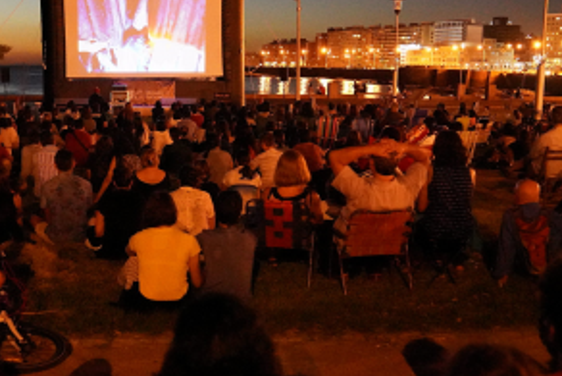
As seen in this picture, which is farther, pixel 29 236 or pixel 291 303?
pixel 29 236

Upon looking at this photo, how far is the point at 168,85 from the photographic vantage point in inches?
963

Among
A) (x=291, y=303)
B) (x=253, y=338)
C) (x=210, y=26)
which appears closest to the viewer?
(x=253, y=338)

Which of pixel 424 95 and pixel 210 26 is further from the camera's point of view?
pixel 424 95

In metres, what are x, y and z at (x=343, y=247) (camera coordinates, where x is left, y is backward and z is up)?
(-0.52, -6.26, -0.52)

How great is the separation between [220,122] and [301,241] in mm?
6142

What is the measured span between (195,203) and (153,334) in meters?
1.27

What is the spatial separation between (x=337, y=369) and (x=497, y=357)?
3.11 metres

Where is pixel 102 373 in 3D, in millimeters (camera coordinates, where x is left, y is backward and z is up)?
(1160, -4545, -1204)

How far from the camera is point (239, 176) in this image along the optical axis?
755 centimetres

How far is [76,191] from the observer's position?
7.46 m

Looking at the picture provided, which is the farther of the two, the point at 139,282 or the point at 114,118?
the point at 114,118

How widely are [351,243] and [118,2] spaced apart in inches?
721

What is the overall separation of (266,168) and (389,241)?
8.02 feet

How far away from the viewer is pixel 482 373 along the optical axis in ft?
5.73

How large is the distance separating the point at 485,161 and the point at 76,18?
13752mm

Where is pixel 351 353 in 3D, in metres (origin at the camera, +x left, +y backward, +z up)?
(-0.48, -5.03, -1.15)

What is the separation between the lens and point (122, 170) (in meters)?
6.75

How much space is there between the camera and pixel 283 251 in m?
7.13

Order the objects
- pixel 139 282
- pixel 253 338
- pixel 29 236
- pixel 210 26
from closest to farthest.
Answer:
pixel 253 338, pixel 139 282, pixel 29 236, pixel 210 26

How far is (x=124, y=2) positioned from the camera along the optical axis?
2245 cm

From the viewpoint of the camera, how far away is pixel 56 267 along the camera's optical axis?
6772mm

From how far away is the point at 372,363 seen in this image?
488 cm
